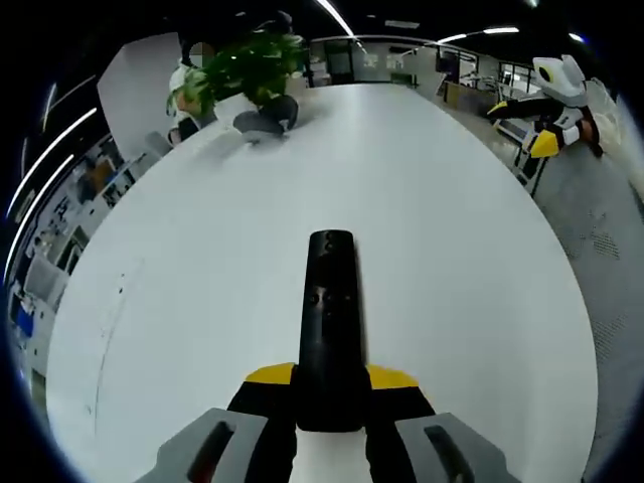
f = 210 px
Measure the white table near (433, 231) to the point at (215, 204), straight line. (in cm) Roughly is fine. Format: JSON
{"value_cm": 28}
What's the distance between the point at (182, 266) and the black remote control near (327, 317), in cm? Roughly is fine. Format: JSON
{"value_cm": 19}
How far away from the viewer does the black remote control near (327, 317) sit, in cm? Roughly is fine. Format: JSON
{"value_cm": 12}
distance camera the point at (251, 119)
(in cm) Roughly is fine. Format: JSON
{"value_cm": 33}
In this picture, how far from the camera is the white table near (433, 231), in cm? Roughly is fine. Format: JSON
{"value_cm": 19}
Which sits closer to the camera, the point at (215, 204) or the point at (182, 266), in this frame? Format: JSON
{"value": "point at (182, 266)"}
